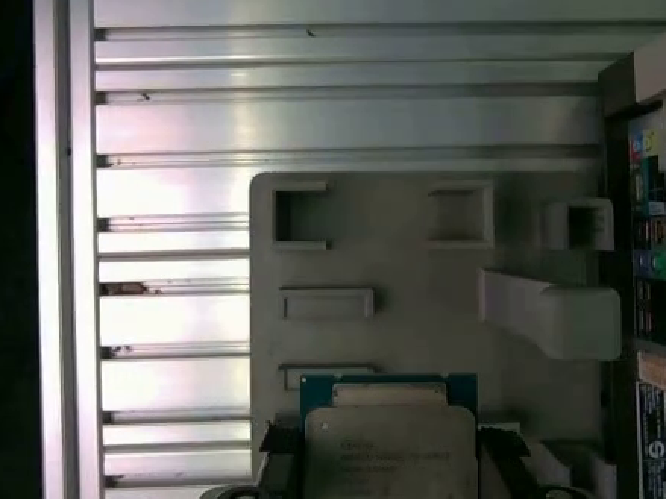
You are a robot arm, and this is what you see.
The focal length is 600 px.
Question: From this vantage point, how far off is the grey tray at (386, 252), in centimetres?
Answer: About 37.0 centimetres

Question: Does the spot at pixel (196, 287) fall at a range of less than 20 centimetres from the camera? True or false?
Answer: False

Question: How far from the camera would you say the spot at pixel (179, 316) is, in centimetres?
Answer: About 37.8 centimetres

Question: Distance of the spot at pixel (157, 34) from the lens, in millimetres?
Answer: About 375 millimetres

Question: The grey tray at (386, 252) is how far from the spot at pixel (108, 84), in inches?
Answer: About 8.0 inches

